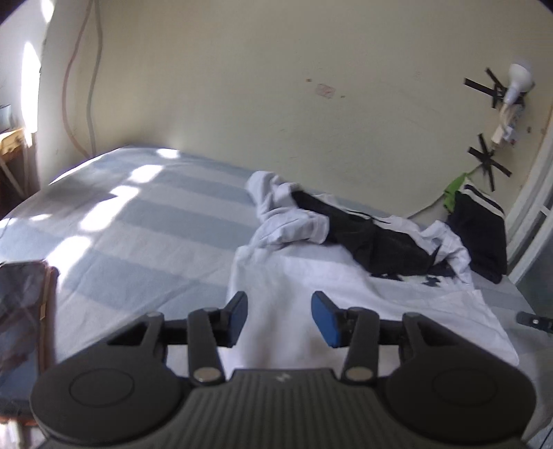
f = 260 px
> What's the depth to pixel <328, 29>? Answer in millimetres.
Its depth is about 368 mm.
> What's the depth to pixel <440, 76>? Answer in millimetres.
Its depth is about 408 mm.
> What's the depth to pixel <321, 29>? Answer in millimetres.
Its depth is about 369 mm.
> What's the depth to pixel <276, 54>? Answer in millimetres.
Its depth is about 399 mm.
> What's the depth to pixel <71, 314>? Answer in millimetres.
Its depth is about 154 mm.
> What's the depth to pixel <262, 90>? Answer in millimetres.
Its depth is about 440 mm.
